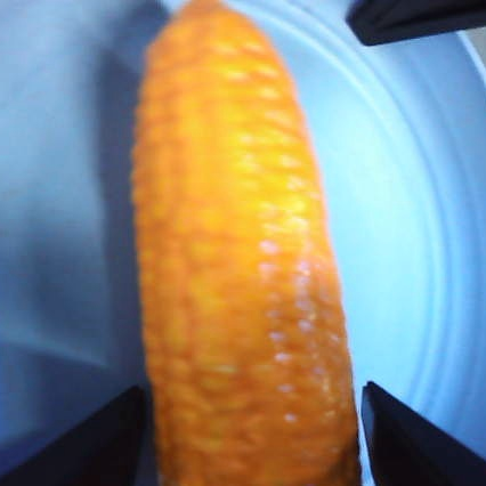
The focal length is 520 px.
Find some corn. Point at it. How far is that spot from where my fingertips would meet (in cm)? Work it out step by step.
Where the fingertips would meet: pixel (259, 398), depth ≈ 12.3 cm
Corn: pixel (244, 322), depth ≈ 9.9 cm
Ahead = object depth − fingertip depth = 9.9 − 12.3 = -2.4 cm
Right of the fingertips ≈ -0.3 cm
Down from the fingertips ≈ -2.0 cm
Straight-line distance = √(ahead² + right² + down²) = √((-2.4)² + (-0.3)² + (-2.0)²) = 3.1 cm
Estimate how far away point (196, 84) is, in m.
0.10
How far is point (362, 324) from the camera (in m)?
0.18
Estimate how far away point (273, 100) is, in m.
0.11
